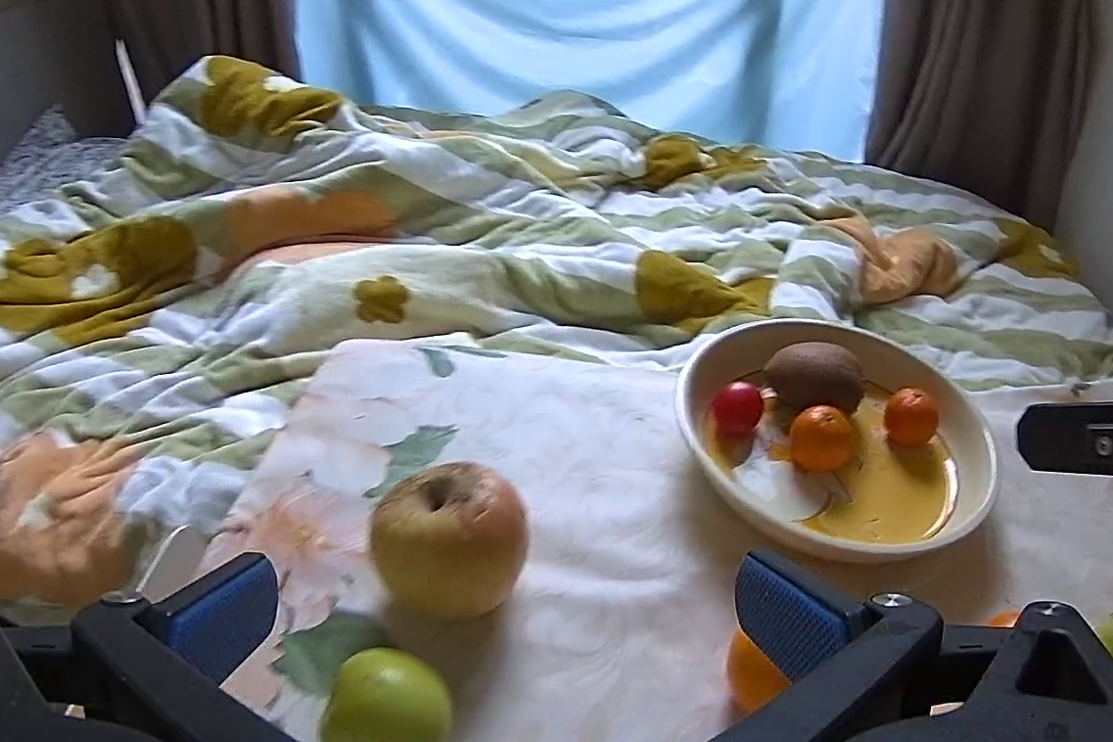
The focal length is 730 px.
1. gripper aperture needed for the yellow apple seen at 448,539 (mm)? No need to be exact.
67
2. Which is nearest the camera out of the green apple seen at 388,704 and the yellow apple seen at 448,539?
green apple
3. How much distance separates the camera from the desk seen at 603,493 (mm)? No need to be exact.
377
